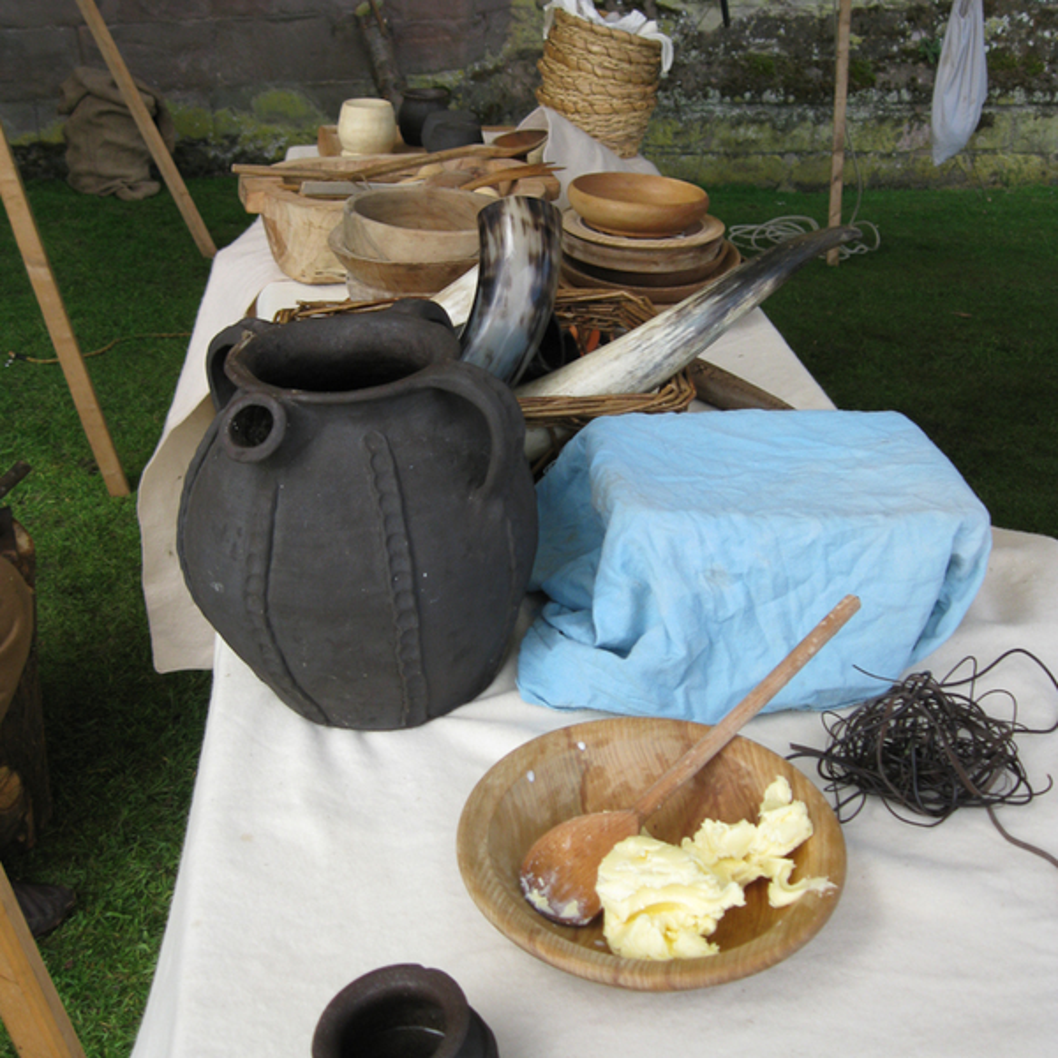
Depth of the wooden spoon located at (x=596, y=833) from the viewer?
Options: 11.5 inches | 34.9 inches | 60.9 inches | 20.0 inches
34.9 inches
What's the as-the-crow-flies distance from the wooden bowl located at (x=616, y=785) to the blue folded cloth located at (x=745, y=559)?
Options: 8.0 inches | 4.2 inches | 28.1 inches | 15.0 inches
8.0 inches
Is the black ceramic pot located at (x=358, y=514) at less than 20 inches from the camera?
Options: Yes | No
No
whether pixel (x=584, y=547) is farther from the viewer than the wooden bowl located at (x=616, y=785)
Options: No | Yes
Yes
